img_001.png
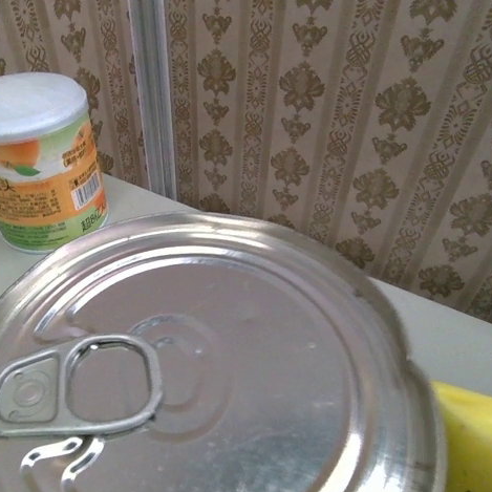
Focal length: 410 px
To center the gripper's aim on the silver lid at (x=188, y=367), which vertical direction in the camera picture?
up
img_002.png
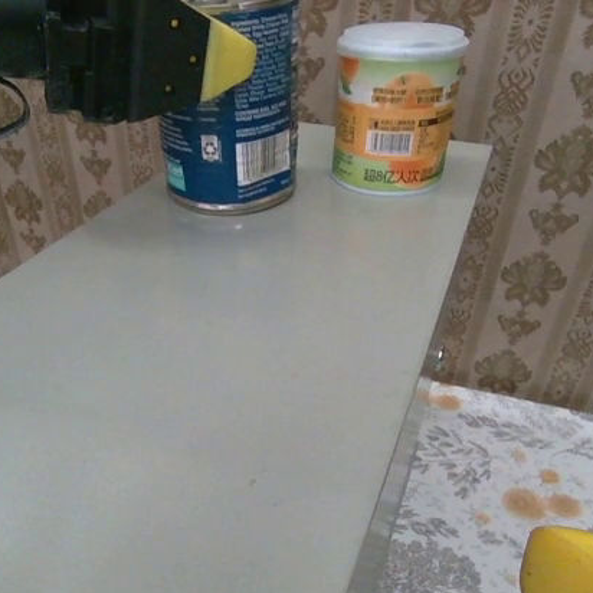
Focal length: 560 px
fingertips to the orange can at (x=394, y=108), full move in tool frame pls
93 mm to the right, 59 mm up and 283 mm forward
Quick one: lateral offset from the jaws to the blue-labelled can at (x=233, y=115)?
1 mm to the left
